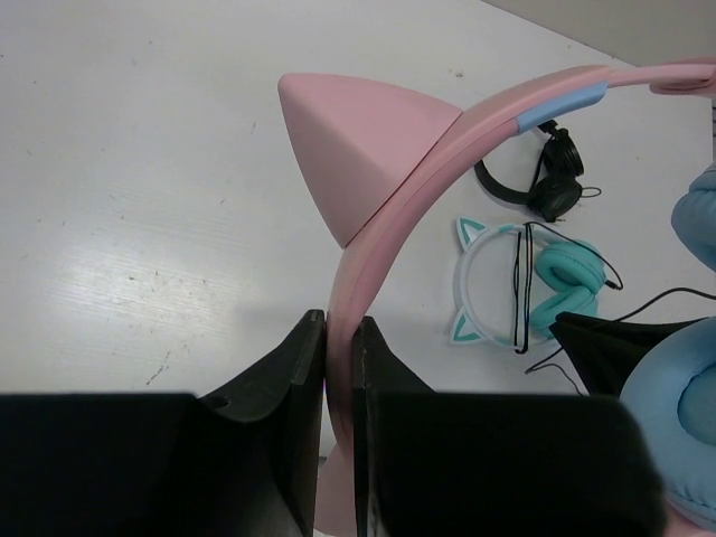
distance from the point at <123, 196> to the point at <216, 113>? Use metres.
0.147
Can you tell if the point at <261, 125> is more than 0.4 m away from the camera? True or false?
true
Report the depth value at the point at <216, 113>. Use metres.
0.531
